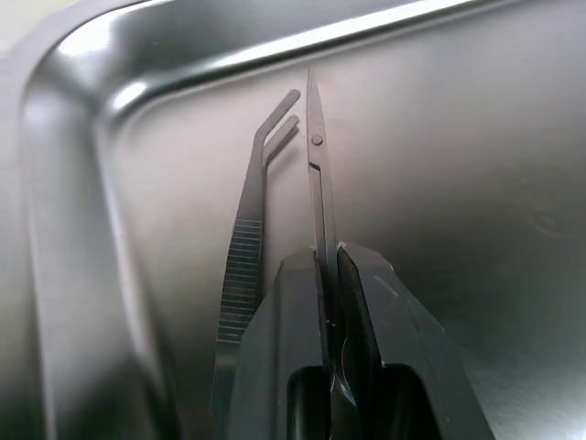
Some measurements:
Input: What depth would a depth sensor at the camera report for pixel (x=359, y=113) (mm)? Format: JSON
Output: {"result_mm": 130}
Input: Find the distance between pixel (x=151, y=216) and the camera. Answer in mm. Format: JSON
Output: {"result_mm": 112}
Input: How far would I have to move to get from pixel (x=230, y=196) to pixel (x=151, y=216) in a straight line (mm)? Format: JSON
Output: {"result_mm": 25}
